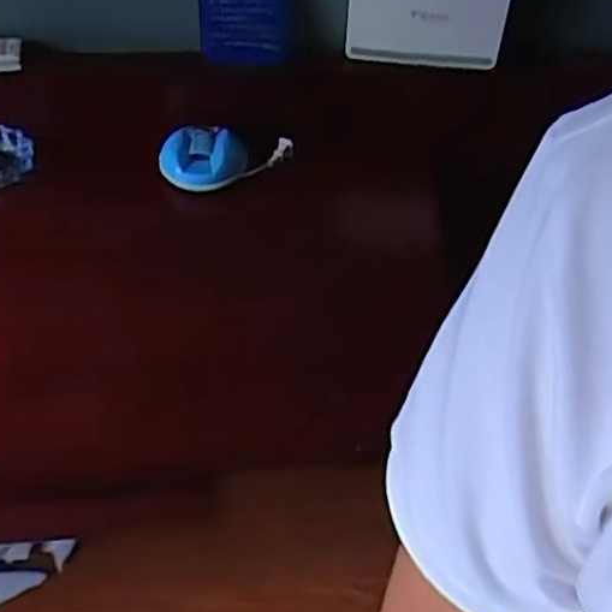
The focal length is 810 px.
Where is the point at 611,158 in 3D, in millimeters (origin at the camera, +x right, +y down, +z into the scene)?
(94, -45, 245)

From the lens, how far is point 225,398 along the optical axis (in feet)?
4.501

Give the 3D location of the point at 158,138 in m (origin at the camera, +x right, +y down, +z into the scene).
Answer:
(-0.211, -0.238, 1.152)

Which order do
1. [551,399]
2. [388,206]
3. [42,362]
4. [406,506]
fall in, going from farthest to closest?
[388,206] > [42,362] > [406,506] > [551,399]

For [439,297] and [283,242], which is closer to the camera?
[283,242]

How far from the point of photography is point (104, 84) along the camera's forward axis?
3.571ft

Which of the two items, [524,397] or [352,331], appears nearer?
[524,397]

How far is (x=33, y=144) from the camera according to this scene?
1.109 metres

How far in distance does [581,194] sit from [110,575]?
150.4 cm

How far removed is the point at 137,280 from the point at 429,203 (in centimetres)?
49.2

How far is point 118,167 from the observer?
3.819 feet

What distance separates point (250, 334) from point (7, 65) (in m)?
0.540

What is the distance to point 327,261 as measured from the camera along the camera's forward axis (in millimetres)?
1308

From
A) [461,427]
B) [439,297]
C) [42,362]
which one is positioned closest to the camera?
[461,427]

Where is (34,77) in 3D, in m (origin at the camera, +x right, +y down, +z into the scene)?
(-0.363, -0.306, 1.083)

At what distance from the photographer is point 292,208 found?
47.85 inches

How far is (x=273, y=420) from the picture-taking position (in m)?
1.418

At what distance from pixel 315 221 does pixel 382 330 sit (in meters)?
0.280

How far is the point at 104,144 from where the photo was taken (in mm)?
1136

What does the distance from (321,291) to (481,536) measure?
1004mm

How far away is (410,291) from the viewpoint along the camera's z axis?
1.410m

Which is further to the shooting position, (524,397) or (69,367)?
(69,367)

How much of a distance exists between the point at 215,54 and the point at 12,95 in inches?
11.00
